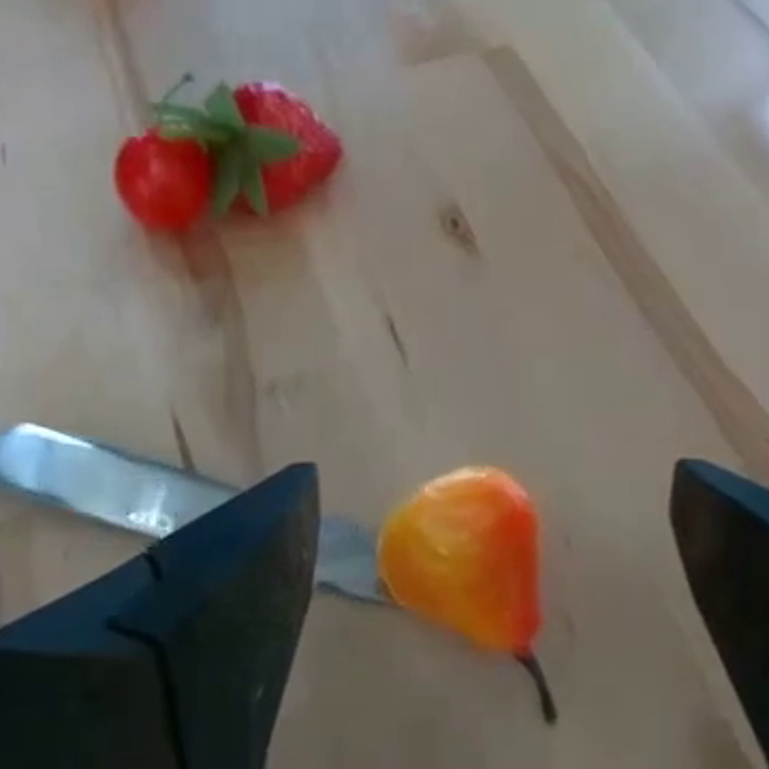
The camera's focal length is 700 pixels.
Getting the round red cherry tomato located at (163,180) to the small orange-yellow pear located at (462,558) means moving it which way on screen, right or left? Right
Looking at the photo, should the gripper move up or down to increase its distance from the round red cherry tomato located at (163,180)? Down
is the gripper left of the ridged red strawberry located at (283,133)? No
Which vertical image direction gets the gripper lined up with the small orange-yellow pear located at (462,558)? Down
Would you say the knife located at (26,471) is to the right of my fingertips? No
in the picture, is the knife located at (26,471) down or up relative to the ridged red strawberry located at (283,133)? Down
